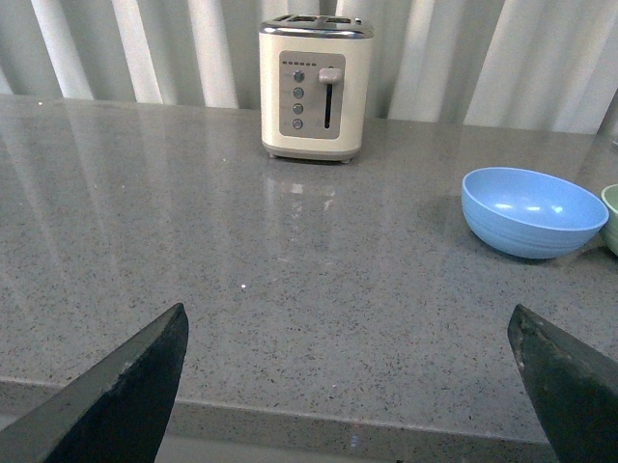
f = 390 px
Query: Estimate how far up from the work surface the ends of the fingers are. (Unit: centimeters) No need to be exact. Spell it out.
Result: Fifteen centimetres
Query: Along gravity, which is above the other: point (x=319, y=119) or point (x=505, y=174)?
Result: Point (x=319, y=119)
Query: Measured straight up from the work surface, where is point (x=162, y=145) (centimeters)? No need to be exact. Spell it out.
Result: Zero centimetres
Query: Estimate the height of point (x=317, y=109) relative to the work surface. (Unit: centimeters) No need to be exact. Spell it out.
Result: Nine centimetres
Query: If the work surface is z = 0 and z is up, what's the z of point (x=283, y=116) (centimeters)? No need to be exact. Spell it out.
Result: Seven centimetres
